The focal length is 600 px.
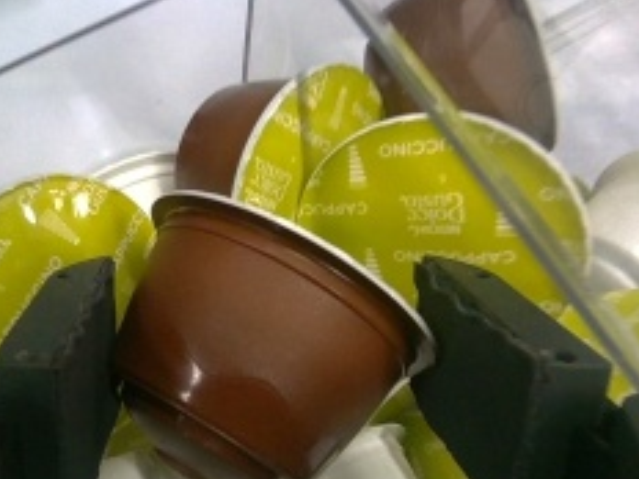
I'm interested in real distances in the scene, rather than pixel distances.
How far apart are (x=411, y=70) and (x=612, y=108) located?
17.4cm

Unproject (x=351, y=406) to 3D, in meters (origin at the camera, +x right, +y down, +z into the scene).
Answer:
(0.004, 0.021, 0.077)

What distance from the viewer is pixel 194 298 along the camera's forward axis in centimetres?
7.2

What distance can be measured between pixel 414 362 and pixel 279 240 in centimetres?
3.0

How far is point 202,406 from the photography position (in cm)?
6.8

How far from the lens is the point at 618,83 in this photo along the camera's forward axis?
249mm

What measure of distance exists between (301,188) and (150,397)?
0.206 feet

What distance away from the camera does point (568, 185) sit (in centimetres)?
10.9

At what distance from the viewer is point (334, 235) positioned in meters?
0.125

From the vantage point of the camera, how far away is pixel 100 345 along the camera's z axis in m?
0.076

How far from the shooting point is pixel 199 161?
4.87 inches

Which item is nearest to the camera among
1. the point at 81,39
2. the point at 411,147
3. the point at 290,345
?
the point at 290,345

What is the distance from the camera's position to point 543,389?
0.072 meters

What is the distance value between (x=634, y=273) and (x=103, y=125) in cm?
16.7

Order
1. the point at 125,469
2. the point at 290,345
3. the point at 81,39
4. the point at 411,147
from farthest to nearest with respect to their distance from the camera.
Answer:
the point at 81,39, the point at 411,147, the point at 125,469, the point at 290,345

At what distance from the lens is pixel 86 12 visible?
226mm

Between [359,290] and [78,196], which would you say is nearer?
[359,290]

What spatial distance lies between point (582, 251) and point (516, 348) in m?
0.042

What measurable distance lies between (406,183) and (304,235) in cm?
4.9

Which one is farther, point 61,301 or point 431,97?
point 431,97

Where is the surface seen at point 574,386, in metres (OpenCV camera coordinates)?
(0.028, 0.017, 0.072)

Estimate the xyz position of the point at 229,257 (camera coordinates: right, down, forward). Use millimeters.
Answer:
(-11, 2, 73)
